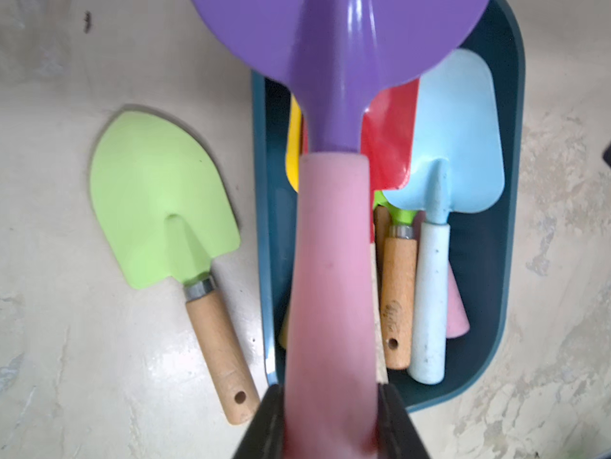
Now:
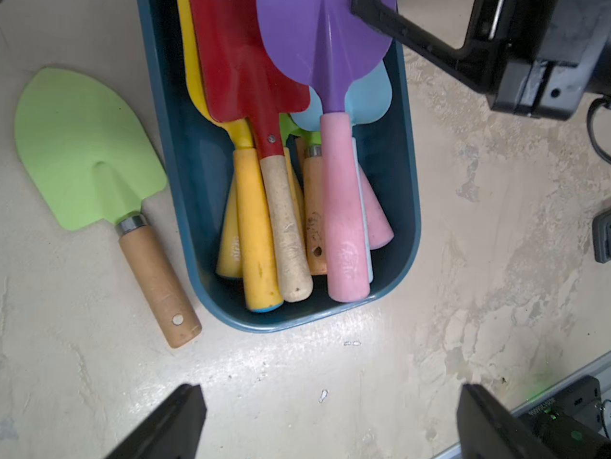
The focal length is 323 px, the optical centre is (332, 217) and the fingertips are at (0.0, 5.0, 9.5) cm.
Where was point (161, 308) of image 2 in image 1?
[224, 384]
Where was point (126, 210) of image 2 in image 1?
[196, 271]
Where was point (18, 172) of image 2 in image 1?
[89, 220]
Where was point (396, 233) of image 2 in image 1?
[472, 324]
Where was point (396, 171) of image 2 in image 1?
[483, 255]
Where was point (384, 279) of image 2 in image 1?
[455, 377]
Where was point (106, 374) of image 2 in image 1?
[156, 428]
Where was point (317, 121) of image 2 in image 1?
[414, 202]
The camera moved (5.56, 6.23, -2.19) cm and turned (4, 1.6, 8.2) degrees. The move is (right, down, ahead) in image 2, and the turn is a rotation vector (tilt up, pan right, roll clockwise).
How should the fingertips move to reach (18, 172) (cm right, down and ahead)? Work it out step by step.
In image 1: (89, 220)
Lens distortion: small
With the camera's turn undone = (89, 220) rotated by (-4, -1.6, -8.2) degrees = (77, 279)
Disparity in y = 279 - 172 = 107 px
Pixels from centre = 279 - 217 = 62 px
Depth = (focal length · move down - pixels from centre · move ahead) / disparity = (323 · 6.23 - 62 · (-2.19)) / 107 = (2012.29 - (-135.78)) / 107 = 2148.07 / 107 = 20.1 cm
Right of the camera ≈ -19.6 cm
Down from the camera ≈ -2.6 cm
From the fingertips = (right, down, depth) - fingertips = (-19.6, -2.6, 20.1) - (0.0, 5.0, 9.5) = (-19.6, -7.6, 10.6) cm
Would the fingertips close on that exact spot? no
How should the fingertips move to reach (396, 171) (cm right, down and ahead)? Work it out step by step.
In image 1: (483, 255)
Lens distortion: small
With the camera's turn undone = (483, 255) rotated by (-4, -1.6, -8.2) degrees = (479, 256)
Disparity in y = 256 - 171 = 85 px
Pixels from centre = 256 - 217 = 39 px
Depth = (focal length · move down - pixels from centre · move ahead) / disparity = (323 · 6.23 - 39 · (-2.19)) / 85 = (2012.29 - (-85.41)) / 85 = 2097.7 / 85 = 24.7 cm
Right of the camera ≈ 4.9 cm
Down from the camera ≈ -3.3 cm
From the fingertips = (right, down, depth) - fingertips = (4.9, -3.3, 24.7) - (0.0, 5.0, 9.5) = (4.9, -8.3, 15.2) cm
Would the fingertips close on that exact spot? no
